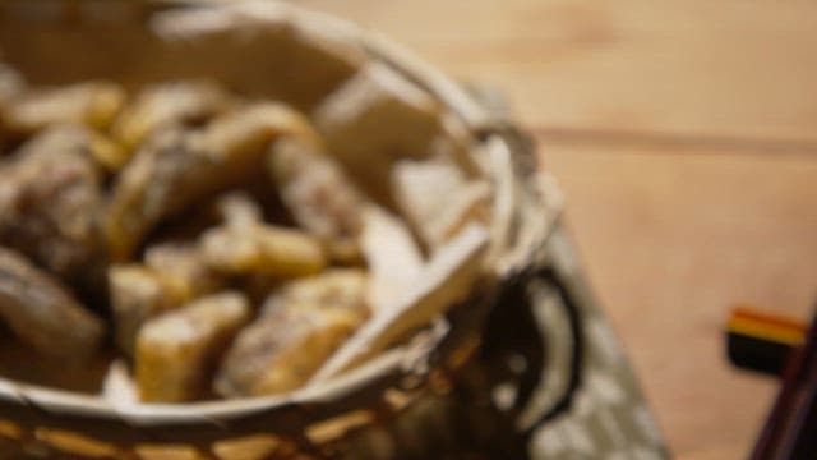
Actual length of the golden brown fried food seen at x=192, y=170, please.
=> Around 68 mm, longest side.
